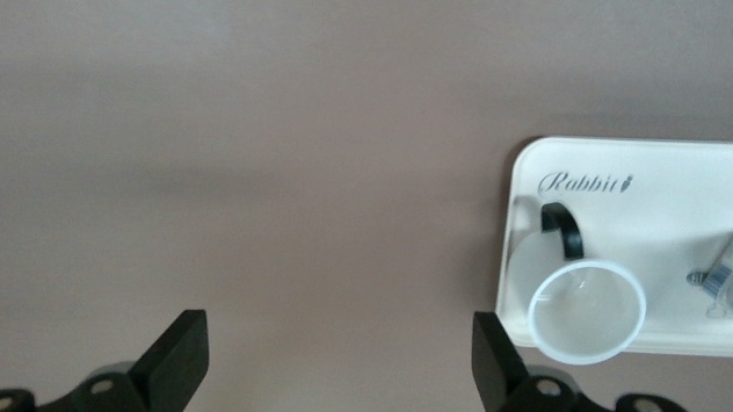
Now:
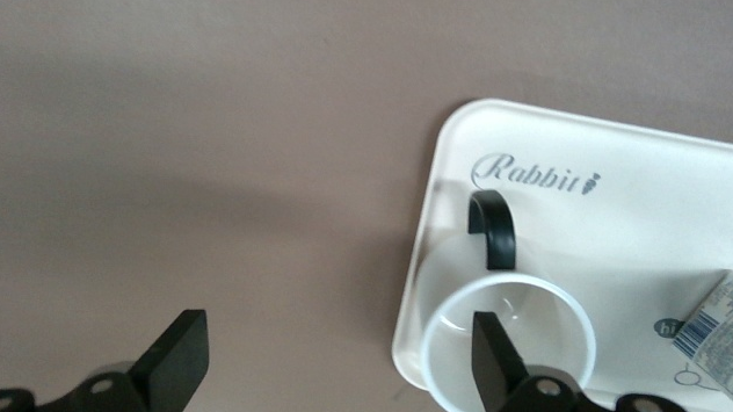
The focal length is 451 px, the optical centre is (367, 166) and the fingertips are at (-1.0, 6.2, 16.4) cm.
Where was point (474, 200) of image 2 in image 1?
[546, 211]
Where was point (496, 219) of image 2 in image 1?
[565, 225]
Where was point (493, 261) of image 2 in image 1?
[568, 254]
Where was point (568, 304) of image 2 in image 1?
[622, 276]
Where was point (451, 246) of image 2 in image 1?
[531, 243]
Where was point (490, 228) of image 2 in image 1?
[562, 232]
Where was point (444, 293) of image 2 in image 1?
[536, 278]
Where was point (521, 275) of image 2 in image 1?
[588, 261]
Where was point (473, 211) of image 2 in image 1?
[546, 219]
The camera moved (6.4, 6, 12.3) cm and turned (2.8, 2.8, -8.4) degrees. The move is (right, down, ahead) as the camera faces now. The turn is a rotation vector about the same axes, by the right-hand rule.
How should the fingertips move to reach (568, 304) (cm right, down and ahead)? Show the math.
In image 1: (622, 276)
Lens distortion: small
With the camera's turn undone = (622, 276) rotated by (-2.8, -2.8, 8.4) degrees = (577, 331)
Shift in y = 331 - 304 = 27 px
Pixels from centre = 331 - 166 = 165 px
Depth = (focal length · move down - pixels from centre · move ahead) / shift = (451 · 6 - 165 · 12.3) / 27 = (2706 - 2029.5) / 27 = 676.5 / 27 = 25.1 cm
Right of the camera = (x - centre x) · depth / focal length = (568 - 367) · 25.1 / 451 = 11.2 cm
Down from the camera = (y - centre y) · depth / focal length = (304 - 166) · 25.1 / 451 = 7.7 cm
From the fingertips = (right, down, depth) - fingertips = (11.2, 7.7, 25.1) - (-1.0, 6.2, 16.4) = (12.2, 1.5, 8.7) cm
Between the fingers? no
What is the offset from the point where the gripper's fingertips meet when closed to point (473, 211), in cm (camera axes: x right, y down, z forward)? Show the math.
In image 1: (546, 219)
Lens distortion: small
With the camera's turn undone = (546, 219) rotated by (-2.8, -2.8, 8.4) degrees = (511, 264)
Shift in y = 264 - 211 = 53 px
Pixels from centre = 264 - 166 = 98 px
Depth = (focal length · move down - pixels from centre · move ahead) / shift = (451 · 6 - 98 · 12.3) / 53 = (2706 - 1205.4) / 53 = 1500.6 / 53 = 28.3 cm
Right of the camera = (x - centre x) · depth / focal length = (473 - 367) · 28.3 / 451 = 6.7 cm
Down from the camera = (y - centre y) · depth / focal length = (211 - 166) · 28.3 / 451 = 2.8 cm
From the fingertips = (right, down, depth) - fingertips = (6.7, 2.8, 28.3) - (-1.0, 6.2, 16.4) = (7.7, -3.4, 11.9) cm
Between the fingers? no
